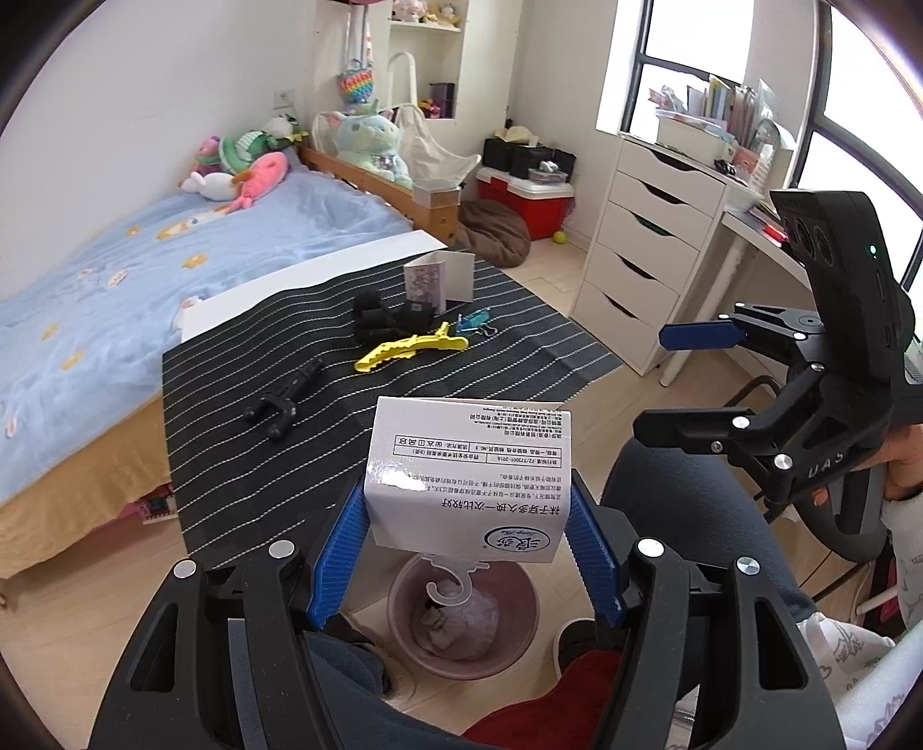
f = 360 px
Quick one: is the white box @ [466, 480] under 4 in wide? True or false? True
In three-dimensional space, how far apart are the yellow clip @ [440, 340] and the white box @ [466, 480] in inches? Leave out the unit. 9.4
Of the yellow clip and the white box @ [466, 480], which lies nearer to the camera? white box
